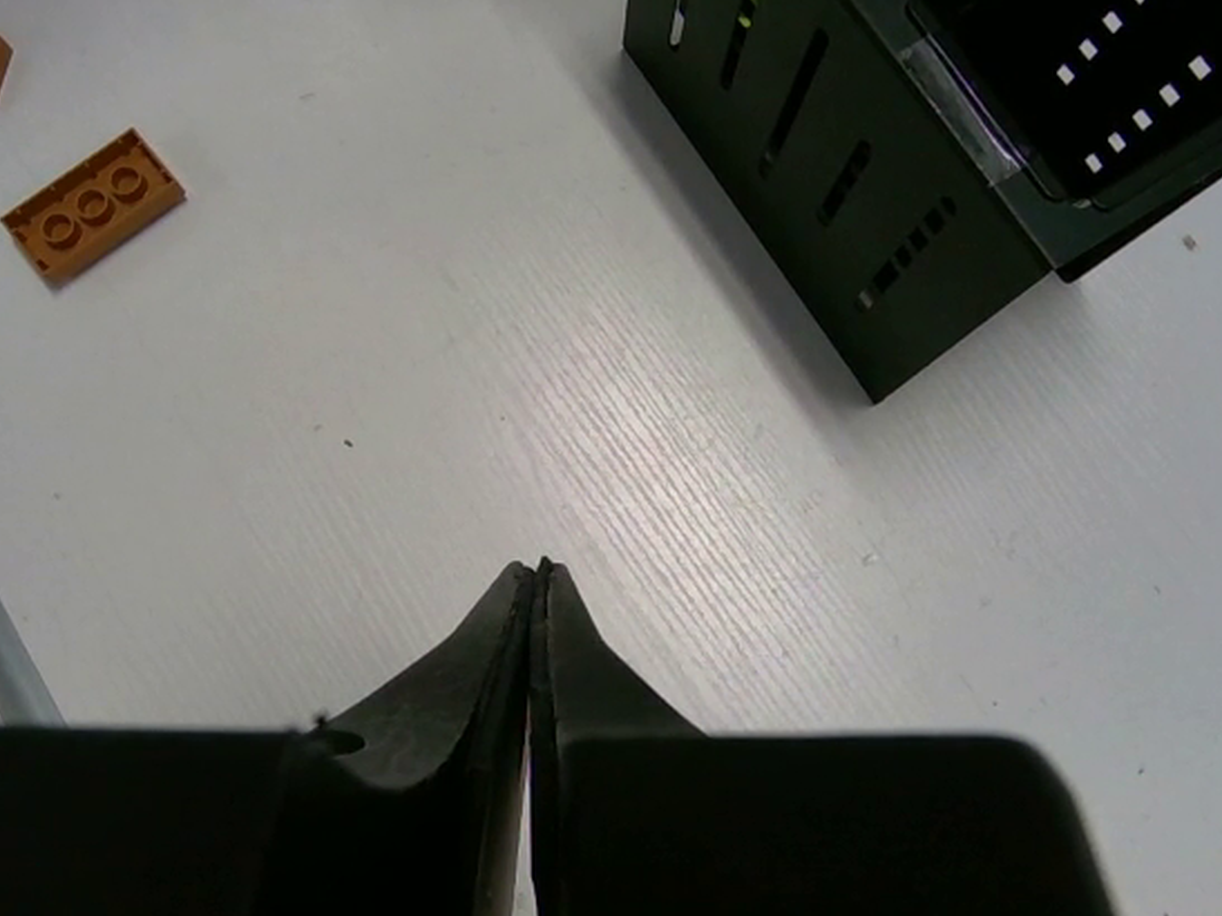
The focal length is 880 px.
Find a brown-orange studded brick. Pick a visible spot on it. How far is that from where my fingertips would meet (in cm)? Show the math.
Where the fingertips would meet: pixel (535, 584), depth ~ 14.9 cm
Brown-orange studded brick: pixel (72, 222), depth ~ 34.4 cm
Forward = object depth - fingertip depth = 34.4 - 14.9 = 19.5 cm
Right of the fingertips ~ -19.2 cm
Down from the fingertips ~ -12.1 cm
Straight-line distance = sqrt(forward**2 + right**2 + down**2) = sqrt(19.5**2 + (-19.2)**2 + (-12.1)**2) = 29.9 cm
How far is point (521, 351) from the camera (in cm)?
34.9
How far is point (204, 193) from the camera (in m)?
0.358
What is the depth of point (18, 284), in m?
0.349
